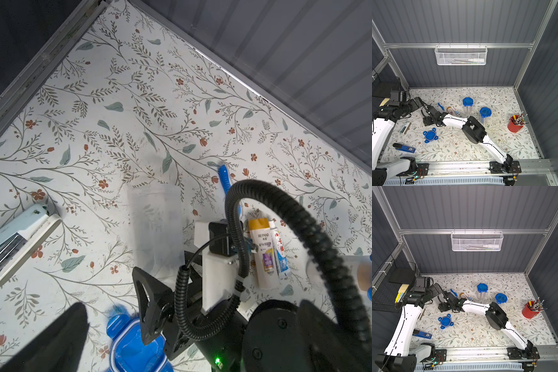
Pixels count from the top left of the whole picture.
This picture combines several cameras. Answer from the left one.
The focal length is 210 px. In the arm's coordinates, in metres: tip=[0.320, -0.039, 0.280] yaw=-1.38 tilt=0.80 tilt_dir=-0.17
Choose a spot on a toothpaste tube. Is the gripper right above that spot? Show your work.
Toothpaste tube: pixel (279, 255)
Spot straight below the gripper: (141, 276)
Offset right in the image ≈ 0.276 m
Offset up in the image ≈ 0.019 m
Image right, in the arm's axes = (cos(yaw), sin(yaw)) = (cos(-1.38), sin(-1.38)) = (0.190, -0.982)
Image up, in the arm's axes = (-sin(yaw), cos(yaw)) = (0.982, 0.190)
Move = offset right * image right + offset up * image up = 0.276 * (0.190, -0.982) + 0.019 * (0.982, 0.190) = (0.071, -0.267) m
Target = tip + move = (0.320, -0.039) + (0.071, -0.267) = (0.391, -0.306) m
Length of the move = sqrt(0.071^2 + (-0.267)^2) = 0.276 m
Lined up (within 0.02 m)? 0.276 >= 0.02, so no
